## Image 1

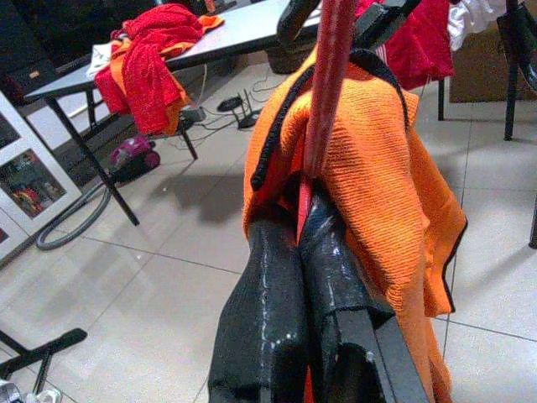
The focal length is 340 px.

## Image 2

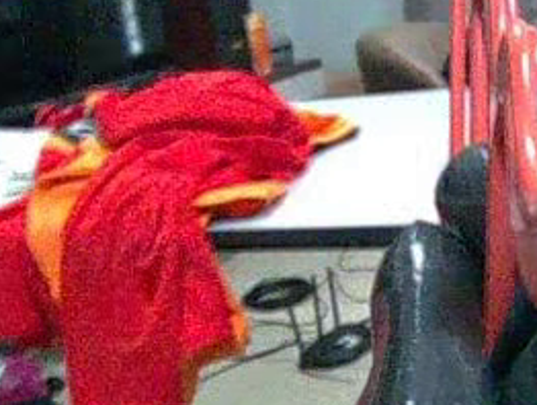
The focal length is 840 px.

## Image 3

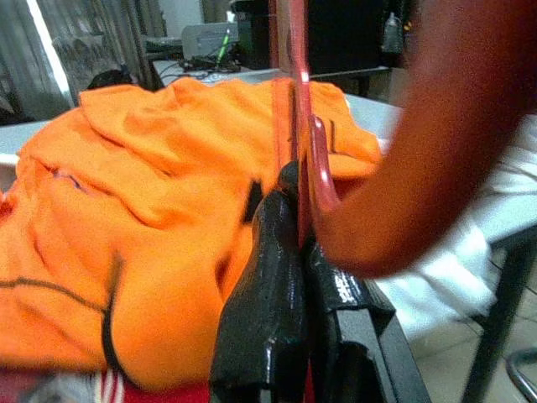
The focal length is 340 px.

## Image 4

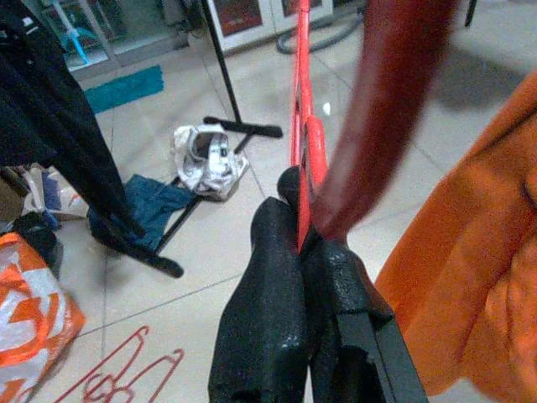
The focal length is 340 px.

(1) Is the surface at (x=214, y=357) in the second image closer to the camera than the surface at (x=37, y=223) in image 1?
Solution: yes
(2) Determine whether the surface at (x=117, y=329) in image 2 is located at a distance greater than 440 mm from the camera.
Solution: yes
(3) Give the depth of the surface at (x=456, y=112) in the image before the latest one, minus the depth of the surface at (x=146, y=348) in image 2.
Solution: -696 mm
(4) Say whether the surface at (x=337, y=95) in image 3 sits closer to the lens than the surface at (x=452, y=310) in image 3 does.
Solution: no
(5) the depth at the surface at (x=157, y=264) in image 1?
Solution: 1306 mm
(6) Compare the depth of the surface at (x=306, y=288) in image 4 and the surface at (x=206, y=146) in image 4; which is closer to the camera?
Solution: the surface at (x=306, y=288) in image 4
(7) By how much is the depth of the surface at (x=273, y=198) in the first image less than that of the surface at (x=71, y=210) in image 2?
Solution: 718 mm
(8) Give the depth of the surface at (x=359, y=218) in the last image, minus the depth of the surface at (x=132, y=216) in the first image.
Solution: -1459 mm
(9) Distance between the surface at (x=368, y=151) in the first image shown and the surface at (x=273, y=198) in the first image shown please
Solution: 29 mm
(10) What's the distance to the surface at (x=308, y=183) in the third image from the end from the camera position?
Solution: 854 mm
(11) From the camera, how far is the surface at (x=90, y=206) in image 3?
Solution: 213 mm
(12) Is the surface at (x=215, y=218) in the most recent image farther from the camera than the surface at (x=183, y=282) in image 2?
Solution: yes
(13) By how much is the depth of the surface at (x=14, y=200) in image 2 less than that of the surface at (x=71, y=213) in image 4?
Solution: 221 mm
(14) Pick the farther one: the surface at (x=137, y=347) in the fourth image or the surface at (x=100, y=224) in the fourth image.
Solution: the surface at (x=100, y=224) in the fourth image
